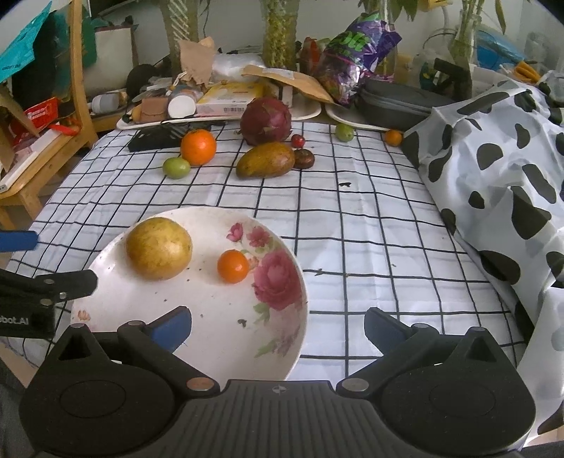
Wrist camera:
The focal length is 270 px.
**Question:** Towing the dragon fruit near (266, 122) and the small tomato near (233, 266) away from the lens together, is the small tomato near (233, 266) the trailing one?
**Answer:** yes

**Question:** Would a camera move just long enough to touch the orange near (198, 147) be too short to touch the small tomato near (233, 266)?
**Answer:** no

